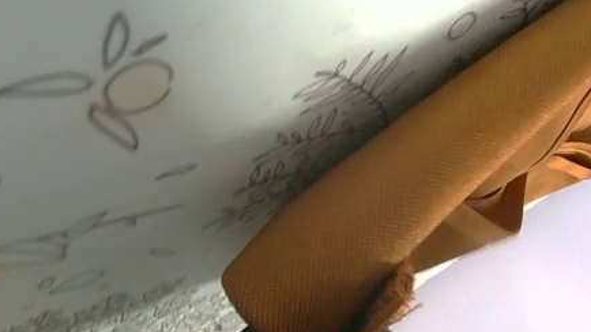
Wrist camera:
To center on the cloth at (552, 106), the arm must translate right.
